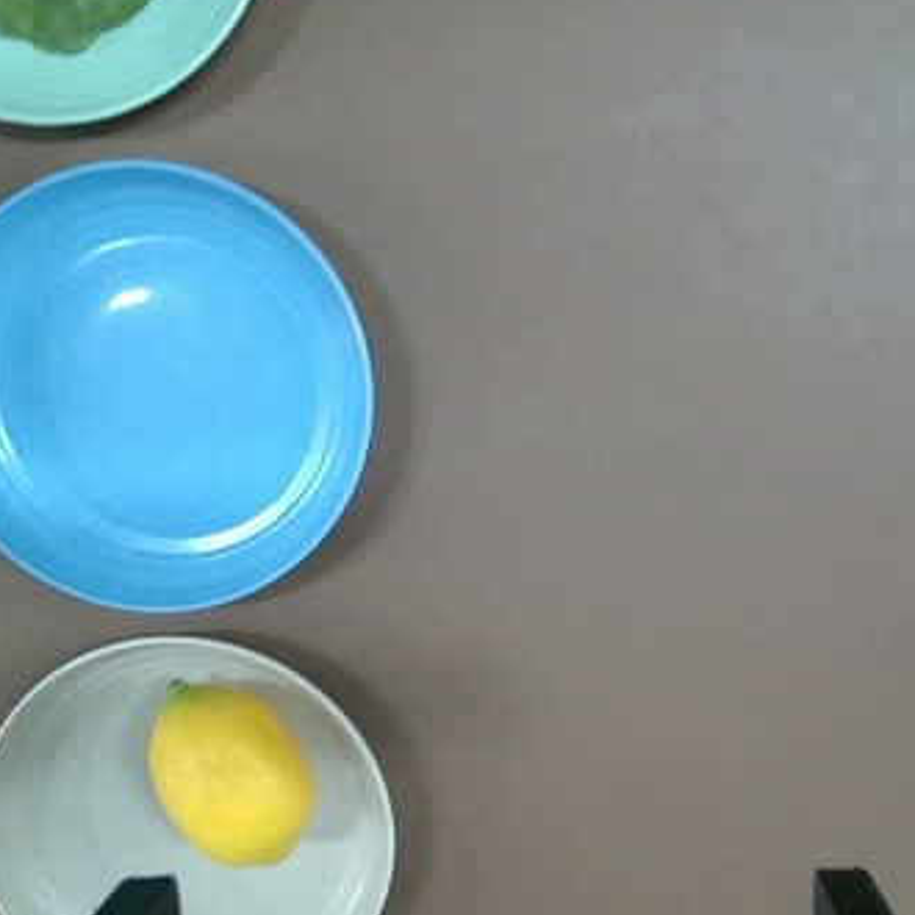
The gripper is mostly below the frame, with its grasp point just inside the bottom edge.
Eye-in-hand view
- left or right to line up w/ the beige plate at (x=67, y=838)?
- My answer: left.
- left or right to line up w/ the lemon?
- I'm going with left.
- Along the approach direction, how far is the lemon past the fingertips in inches?
- Roughly 11.4 in ahead of the tips.
- Along the approach axis only, how far from the fingertips to the beige plate in inches?
- Approximately 13.6 in.
